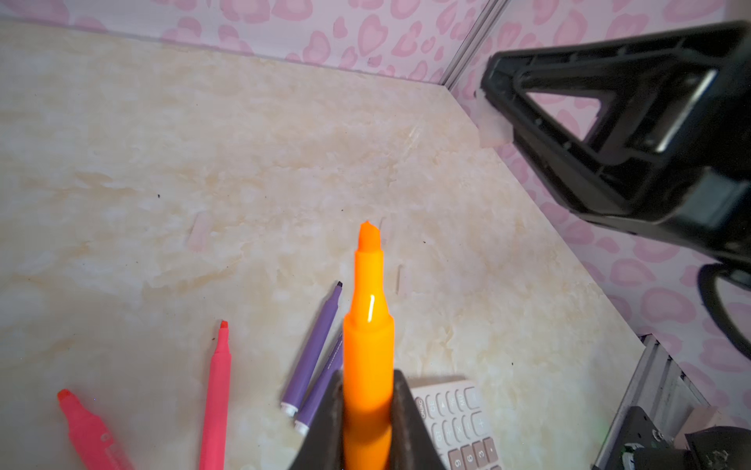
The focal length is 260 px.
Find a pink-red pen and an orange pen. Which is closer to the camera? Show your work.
Pink-red pen: at (217, 397), depth ≈ 20.0 cm
Orange pen: at (358, 439), depth ≈ 6.4 cm
Comparison: 6.4 < 20.0
Closer: orange pen
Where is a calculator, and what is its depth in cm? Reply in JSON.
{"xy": [450, 404], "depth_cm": 26.3}
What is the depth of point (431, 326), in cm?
32.4
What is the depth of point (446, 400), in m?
0.264
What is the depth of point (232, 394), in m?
0.213
